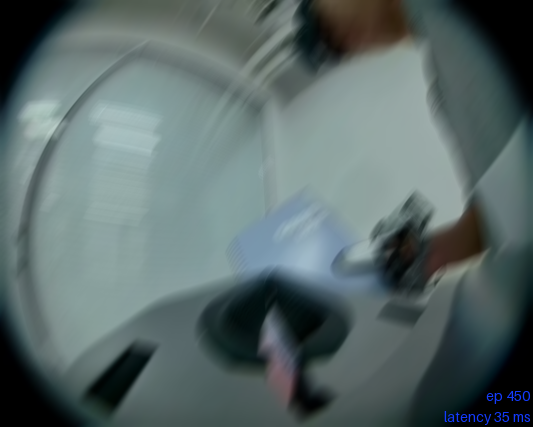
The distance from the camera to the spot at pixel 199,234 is 43.4 centimetres.
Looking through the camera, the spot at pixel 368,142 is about 55.6 centimetres away.
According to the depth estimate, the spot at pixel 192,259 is 39.5 centimetres from the camera.
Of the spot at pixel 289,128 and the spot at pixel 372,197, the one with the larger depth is the spot at pixel 289,128.
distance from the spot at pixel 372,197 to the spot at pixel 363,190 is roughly 6.2 centimetres
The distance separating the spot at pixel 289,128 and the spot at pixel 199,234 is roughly 115.2 centimetres.
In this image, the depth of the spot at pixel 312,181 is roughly 82.7 centimetres.
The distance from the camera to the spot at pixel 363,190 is 57.7 centimetres.
